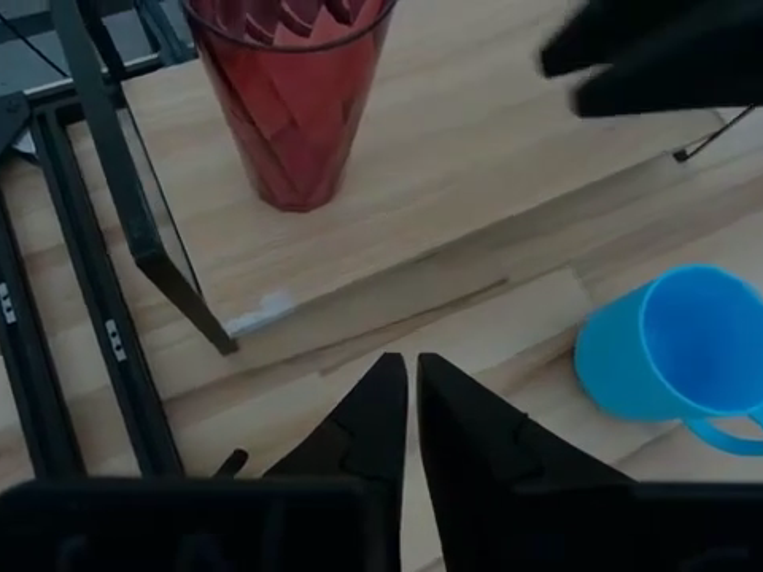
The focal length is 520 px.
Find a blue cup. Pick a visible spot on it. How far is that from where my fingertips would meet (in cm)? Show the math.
Where the fingertips would meet: pixel (412, 381), depth: about 11.0 cm
Blue cup: pixel (681, 356), depth: about 35.0 cm
Ahead = object depth - fingertip depth = 35.0 - 11.0 = 24.0 cm
Right of the fingertips: about 20.7 cm
Down from the fingertips: about 2.6 cm
Distance = sqrt(ahead^2 + right^2 + down^2) = sqrt(24.0^2 + 20.7^2 + 2.6^2) = 31.8 cm
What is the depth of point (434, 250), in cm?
34.2
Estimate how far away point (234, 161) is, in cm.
34.5
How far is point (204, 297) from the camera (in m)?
0.314
